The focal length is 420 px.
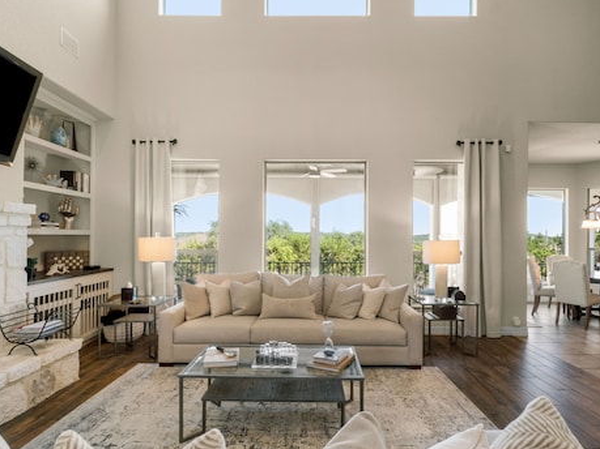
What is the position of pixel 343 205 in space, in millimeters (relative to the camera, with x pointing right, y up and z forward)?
(571, 248, 5499)

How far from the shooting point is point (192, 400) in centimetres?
314

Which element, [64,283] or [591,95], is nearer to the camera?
[64,283]

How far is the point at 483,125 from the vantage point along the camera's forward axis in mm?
5307

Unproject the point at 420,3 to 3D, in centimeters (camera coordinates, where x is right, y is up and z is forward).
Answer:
(155, 285, 539)

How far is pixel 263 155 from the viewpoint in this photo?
5.35m

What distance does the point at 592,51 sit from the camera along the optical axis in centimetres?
527

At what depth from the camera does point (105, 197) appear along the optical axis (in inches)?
214

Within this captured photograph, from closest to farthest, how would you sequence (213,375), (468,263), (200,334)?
(213,375) < (200,334) < (468,263)

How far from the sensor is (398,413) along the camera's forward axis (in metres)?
2.92

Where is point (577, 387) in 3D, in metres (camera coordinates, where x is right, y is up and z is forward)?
(2.33, -1.37, 3.45)

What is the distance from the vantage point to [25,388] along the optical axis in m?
3.00

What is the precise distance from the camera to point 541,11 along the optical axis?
208 inches

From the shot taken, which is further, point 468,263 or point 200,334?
point 468,263

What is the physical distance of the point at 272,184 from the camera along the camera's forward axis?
5.49m

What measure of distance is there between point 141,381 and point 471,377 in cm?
287

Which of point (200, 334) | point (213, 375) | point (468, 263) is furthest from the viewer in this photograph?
point (468, 263)

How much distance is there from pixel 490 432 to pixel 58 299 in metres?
4.25

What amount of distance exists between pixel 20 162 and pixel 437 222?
469 cm

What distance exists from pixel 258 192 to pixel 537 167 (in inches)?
241

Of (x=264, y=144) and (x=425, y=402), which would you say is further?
(x=264, y=144)

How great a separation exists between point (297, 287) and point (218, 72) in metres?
2.95

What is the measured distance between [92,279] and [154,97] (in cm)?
239
